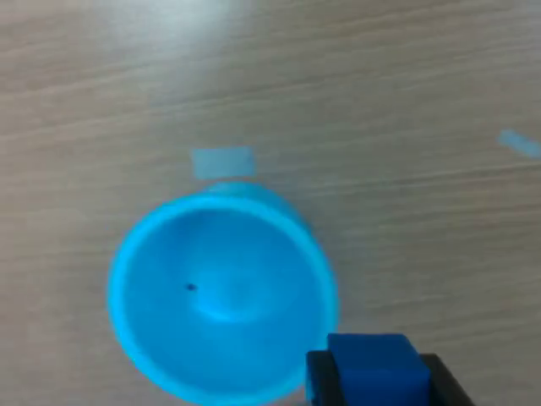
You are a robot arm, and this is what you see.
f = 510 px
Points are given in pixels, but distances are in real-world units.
Input: How far is the point at x=369, y=128 to the point at x=363, y=332?
Output: Around 11.9 centimetres.
Input: What's the depth to the point at x=158, y=390?
Output: Around 32.0 centimetres.
Input: Is the point at x=411, y=144 at less than 40 centimetres from the camera? (yes/no)
Output: Yes.
Input: Roughly how far is the point at x=158, y=390 from the point at x=411, y=144 in the actual scene?
Output: Around 21.0 centimetres.
Input: How far does the point at x=369, y=128 lie from the point of view of this shot?
Output: Around 27.9 centimetres.
Input: From where this photo was taken, how far away is the point at x=134, y=222?
Output: Around 29.7 centimetres.
